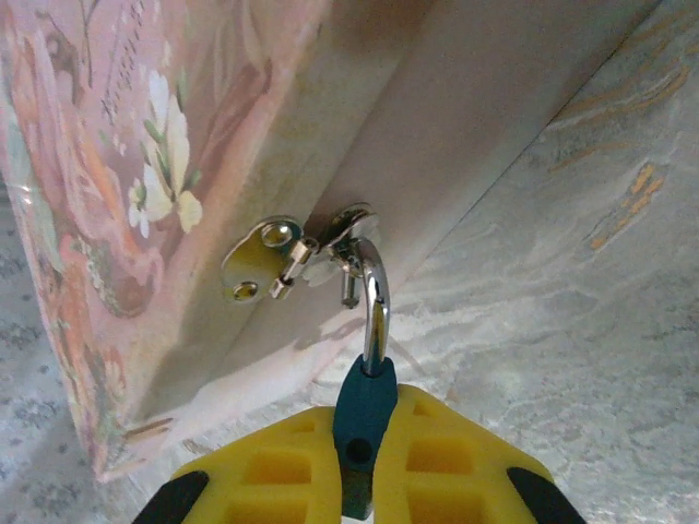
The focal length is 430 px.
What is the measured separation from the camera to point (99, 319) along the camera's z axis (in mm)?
113

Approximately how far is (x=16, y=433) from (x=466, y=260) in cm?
67.9

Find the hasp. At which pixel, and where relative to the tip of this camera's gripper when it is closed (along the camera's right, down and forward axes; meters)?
[262,257], offset (-0.017, -0.036, -0.018)

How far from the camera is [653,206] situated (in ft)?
0.320

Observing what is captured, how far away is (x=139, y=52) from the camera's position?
0.079 meters

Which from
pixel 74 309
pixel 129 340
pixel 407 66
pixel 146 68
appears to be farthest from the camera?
pixel 74 309

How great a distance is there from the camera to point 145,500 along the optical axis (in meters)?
0.385

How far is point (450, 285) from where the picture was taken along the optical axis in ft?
0.452

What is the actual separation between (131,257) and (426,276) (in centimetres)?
8.9

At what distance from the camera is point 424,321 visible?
0.147 meters

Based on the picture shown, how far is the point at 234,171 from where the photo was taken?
62 mm

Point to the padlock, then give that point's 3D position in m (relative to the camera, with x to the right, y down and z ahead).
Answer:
[364,409], at (0.002, 0.028, 0.080)

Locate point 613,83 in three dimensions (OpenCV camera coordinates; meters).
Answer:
(0.062, -0.042, 0.100)

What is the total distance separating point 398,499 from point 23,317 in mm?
755

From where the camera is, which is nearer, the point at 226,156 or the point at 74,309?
the point at 226,156

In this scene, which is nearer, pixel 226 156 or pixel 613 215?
pixel 226 156

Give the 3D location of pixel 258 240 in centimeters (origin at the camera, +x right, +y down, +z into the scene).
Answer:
(-1.5, -0.4, 7.1)

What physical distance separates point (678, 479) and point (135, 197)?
139 mm

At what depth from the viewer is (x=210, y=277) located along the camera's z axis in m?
0.075
